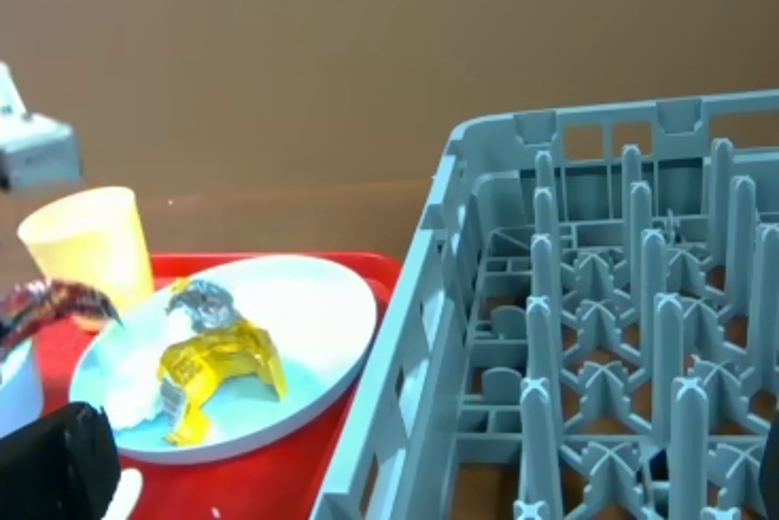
Euclidean distance, fingertips → the yellow cup? -> ~416 mm
